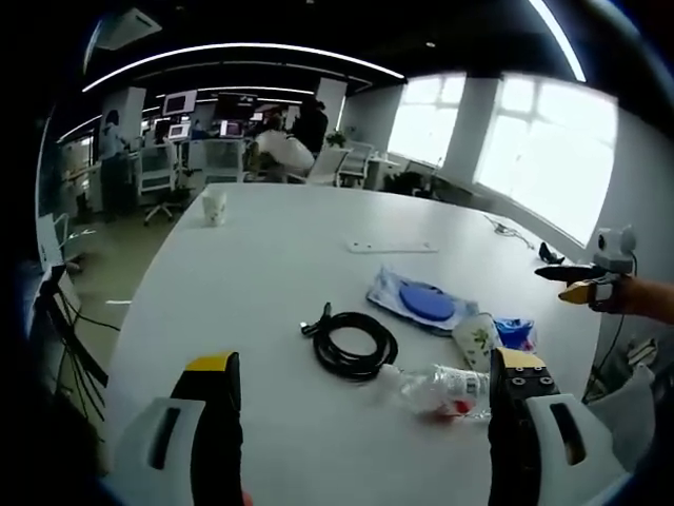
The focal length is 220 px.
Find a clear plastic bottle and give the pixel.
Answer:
[448,385]

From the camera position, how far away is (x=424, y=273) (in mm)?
499

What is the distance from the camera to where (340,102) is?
4.495 meters

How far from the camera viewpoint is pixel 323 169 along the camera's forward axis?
203.8cm

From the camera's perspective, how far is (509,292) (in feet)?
1.670

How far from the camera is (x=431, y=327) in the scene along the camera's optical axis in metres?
0.343

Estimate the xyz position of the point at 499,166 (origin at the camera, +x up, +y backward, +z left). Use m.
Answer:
(1.170, -2.204, -1.777)

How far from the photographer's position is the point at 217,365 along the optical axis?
3.23 inches

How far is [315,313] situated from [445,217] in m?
0.879

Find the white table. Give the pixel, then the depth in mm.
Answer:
(263, 264), 399 mm

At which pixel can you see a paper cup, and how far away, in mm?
[216,206], 454 mm

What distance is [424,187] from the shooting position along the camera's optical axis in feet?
9.296

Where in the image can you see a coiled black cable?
(355, 345)

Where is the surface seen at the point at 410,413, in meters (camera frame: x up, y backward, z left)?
(-0.180, -0.210, -0.061)

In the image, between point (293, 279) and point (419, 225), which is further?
point (419, 225)

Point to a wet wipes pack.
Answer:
[418, 302]

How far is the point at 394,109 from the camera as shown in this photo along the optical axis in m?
3.902

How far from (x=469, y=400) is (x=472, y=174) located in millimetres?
3077

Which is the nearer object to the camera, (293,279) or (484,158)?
(293,279)

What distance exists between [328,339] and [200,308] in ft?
0.654

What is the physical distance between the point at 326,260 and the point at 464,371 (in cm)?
33.3
